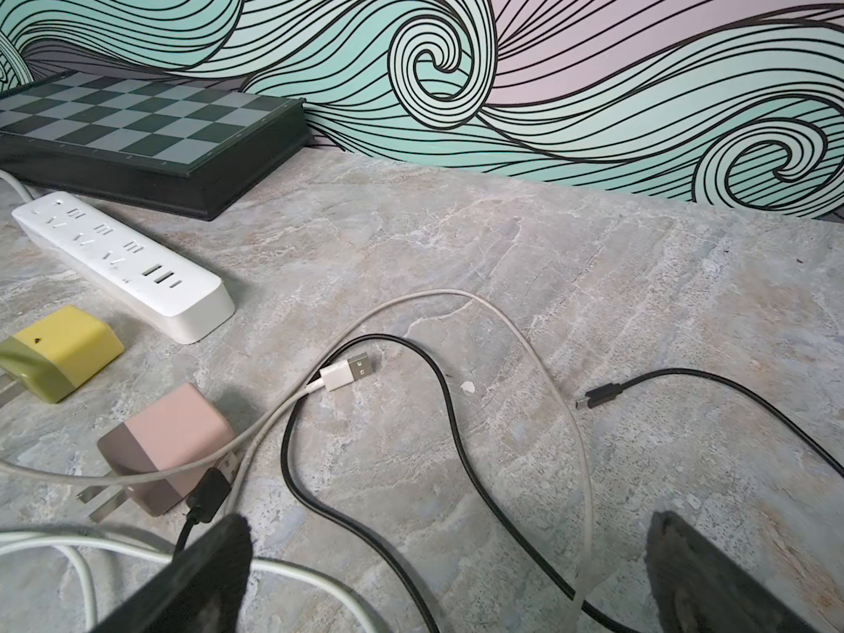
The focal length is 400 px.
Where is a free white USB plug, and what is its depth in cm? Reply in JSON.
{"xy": [346, 375], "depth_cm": 23.5}
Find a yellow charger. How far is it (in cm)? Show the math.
Pixel: (56, 350)
Edge pixels: (21, 330), (66, 395)
Size in the image = sqrt((66 - 21)^2 + (395 - 330)^2) = 79 px
Physical size ≈ 4.6 cm
Distance from the camera = focal length * physical size / size in the image = 400 * 4.6 / 79 = 23.3 cm
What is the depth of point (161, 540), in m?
0.183
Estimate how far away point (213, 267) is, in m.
0.317
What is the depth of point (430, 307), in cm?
28.2
